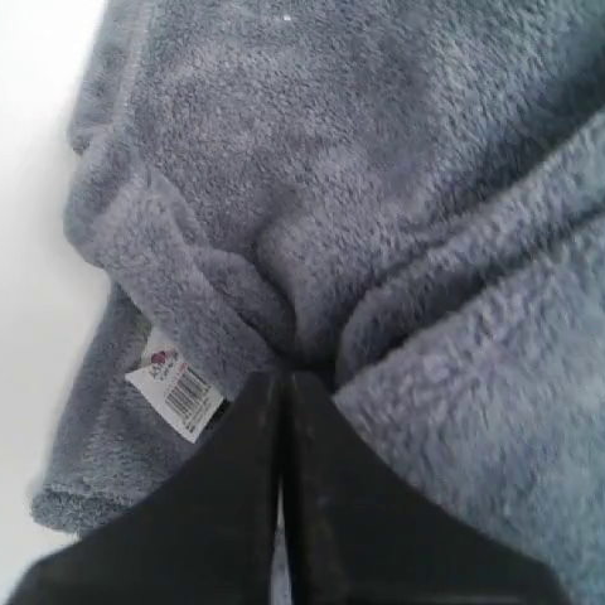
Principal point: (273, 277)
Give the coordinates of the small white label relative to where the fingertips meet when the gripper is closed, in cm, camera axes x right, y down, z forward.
(-3.6, 1.2, 11.3)
